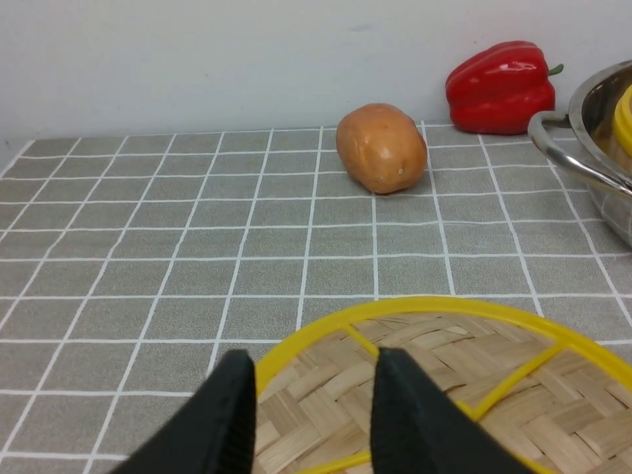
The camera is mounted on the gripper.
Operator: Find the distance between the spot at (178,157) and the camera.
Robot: about 54.1 cm
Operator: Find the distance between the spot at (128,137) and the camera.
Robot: about 58.2 cm
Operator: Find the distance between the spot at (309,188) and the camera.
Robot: about 48.0 cm
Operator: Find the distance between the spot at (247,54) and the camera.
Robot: about 54.3 cm
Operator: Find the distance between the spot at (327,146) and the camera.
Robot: about 53.8 cm
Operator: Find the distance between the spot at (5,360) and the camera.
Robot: about 34.4 cm
